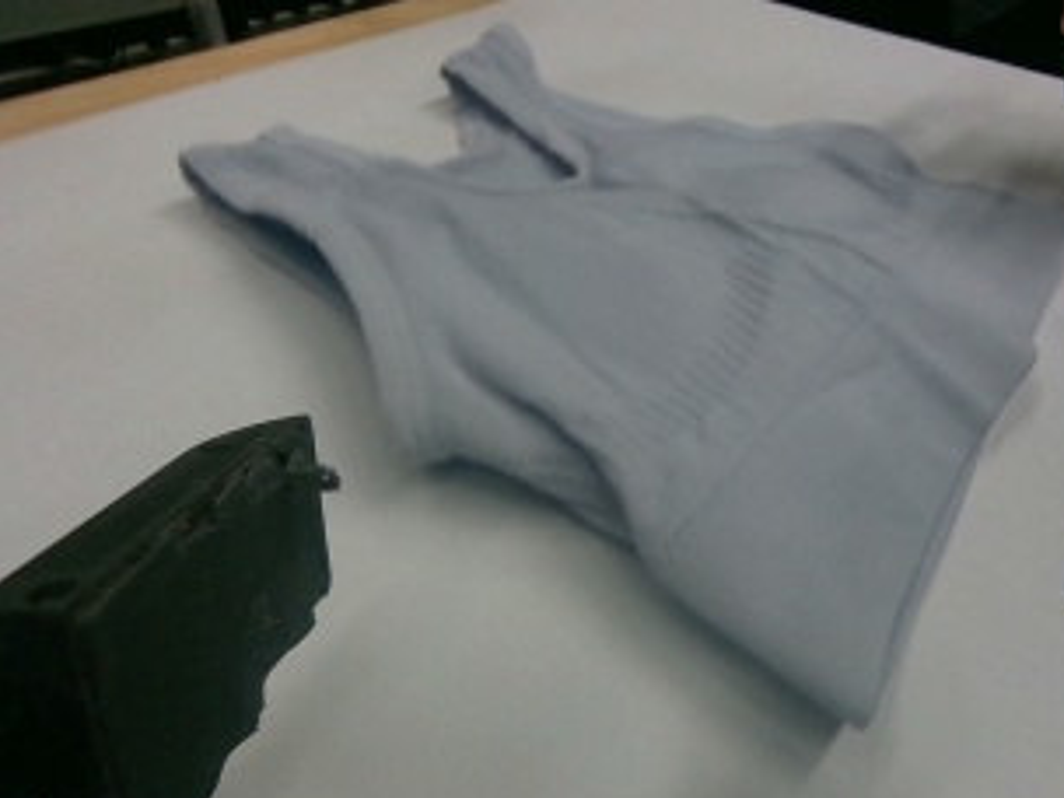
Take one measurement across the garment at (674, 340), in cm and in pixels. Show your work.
True size: about 30.4 cm
Endpoints: (238, 143), (966, 472)
Apparent size = sqrt((966 - 238)^2 + (472 - 143)^2) = 799 px
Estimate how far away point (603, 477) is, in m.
0.20
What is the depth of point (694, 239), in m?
0.26
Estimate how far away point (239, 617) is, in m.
0.07
